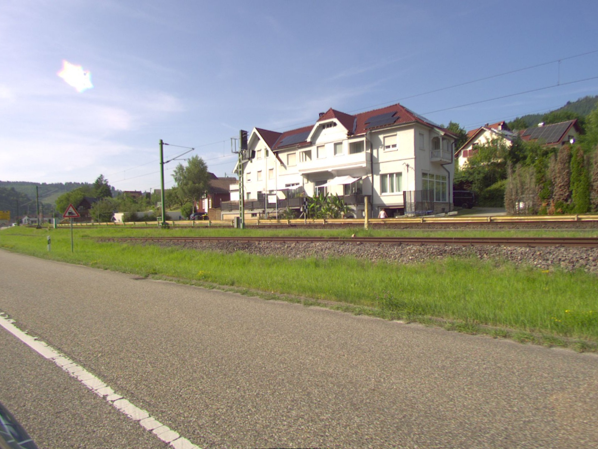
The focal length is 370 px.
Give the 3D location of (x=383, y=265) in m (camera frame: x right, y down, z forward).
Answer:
(2.29, 1.07, 10.19)

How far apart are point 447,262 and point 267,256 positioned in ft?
20.8

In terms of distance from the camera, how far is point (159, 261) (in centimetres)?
1528

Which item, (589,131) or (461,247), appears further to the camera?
(589,131)

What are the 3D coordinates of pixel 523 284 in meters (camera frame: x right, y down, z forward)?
(4.47, 1.16, 7.54)

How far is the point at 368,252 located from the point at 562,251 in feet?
15.8

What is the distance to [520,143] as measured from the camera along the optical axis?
4573 centimetres

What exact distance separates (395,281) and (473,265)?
2.31m

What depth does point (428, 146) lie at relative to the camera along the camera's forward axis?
3677 centimetres

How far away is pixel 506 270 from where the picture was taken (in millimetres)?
8578

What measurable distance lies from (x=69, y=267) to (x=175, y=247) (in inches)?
177

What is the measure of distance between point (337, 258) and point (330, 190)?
98.0 ft

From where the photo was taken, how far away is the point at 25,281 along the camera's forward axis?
11.1 m

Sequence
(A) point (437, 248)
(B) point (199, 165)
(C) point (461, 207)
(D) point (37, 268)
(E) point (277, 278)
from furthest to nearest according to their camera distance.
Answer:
(B) point (199, 165)
(C) point (461, 207)
(D) point (37, 268)
(A) point (437, 248)
(E) point (277, 278)

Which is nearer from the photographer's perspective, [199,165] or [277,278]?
[277,278]

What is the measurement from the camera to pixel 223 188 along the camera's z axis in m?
70.0

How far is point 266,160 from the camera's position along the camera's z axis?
157 ft

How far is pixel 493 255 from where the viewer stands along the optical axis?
918 centimetres

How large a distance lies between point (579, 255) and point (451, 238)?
4.30 metres

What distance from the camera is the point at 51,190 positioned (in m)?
68.9

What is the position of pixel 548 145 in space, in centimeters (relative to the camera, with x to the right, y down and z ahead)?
(3185, -976, 4838)

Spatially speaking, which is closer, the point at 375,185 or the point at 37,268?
the point at 37,268

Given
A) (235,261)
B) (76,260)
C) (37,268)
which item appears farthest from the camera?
(76,260)
